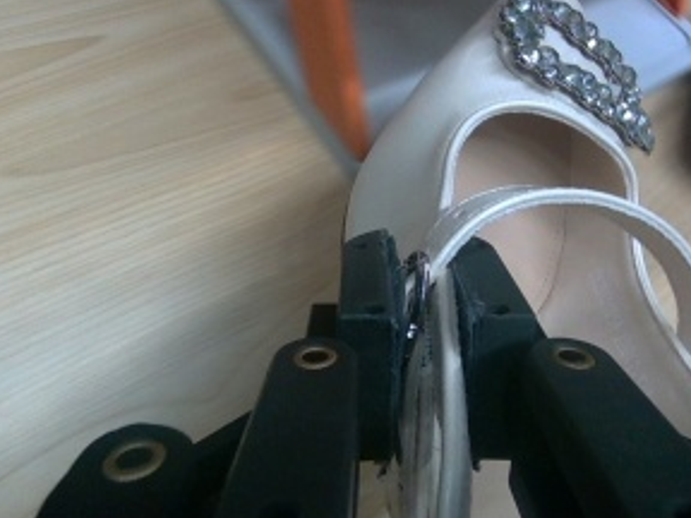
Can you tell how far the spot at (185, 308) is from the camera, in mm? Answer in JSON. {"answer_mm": 182}
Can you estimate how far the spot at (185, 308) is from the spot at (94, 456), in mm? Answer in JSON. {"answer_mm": 125}
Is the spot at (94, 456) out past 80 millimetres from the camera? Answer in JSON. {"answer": false}
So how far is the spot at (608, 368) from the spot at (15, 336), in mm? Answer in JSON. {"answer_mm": 172}
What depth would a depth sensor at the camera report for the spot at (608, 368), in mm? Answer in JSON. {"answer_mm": 69}
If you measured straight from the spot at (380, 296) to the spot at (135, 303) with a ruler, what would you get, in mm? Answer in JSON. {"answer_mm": 123}
